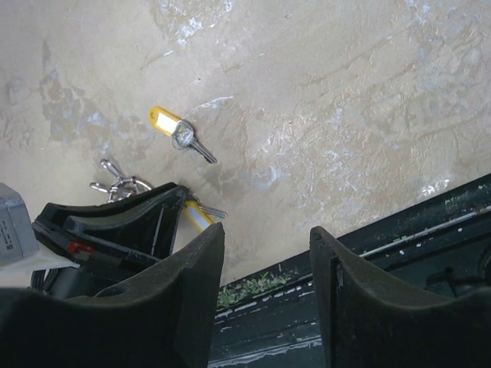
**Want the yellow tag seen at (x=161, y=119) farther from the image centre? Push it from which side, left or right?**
Right

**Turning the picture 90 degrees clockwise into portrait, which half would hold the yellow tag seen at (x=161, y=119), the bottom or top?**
Top

